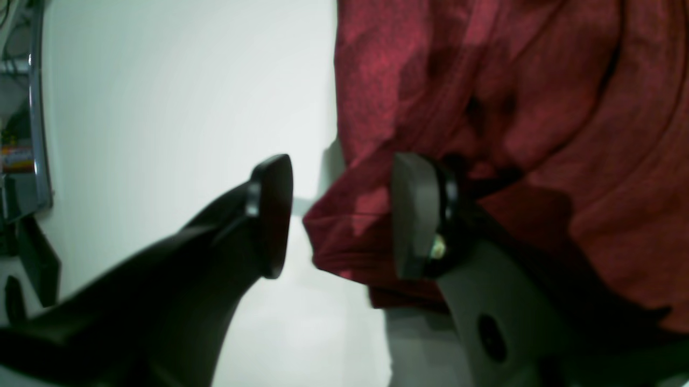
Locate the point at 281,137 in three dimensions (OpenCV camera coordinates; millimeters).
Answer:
(-47, -40, 198)

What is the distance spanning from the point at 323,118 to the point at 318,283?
105 millimetres

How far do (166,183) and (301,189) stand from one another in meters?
0.16

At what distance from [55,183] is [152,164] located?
0.847 feet

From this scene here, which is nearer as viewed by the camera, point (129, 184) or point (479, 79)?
point (479, 79)

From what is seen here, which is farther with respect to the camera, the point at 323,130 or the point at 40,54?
the point at 40,54

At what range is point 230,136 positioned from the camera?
223 millimetres

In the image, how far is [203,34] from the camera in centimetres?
23.4

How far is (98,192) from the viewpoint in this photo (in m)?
0.34

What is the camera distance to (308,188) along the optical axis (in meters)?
0.19

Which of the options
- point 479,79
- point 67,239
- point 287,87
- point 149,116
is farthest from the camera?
point 67,239

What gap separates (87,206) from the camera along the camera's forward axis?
353 mm

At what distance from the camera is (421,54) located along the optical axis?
0.473ft

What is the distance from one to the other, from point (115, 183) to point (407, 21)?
1.113 ft

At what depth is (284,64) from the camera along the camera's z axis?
195mm

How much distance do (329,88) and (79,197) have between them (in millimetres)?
384

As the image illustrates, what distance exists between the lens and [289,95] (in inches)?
7.64

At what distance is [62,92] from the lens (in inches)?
15.06

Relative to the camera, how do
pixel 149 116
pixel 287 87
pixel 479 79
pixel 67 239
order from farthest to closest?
pixel 67 239 > pixel 149 116 > pixel 287 87 > pixel 479 79

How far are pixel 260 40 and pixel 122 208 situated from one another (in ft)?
0.79

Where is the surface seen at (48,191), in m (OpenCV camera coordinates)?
(-0.434, -0.007, 0.414)

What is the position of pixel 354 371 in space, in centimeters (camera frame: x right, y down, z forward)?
(0.3, 10.7, 17.9)

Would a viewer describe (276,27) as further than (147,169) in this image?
No
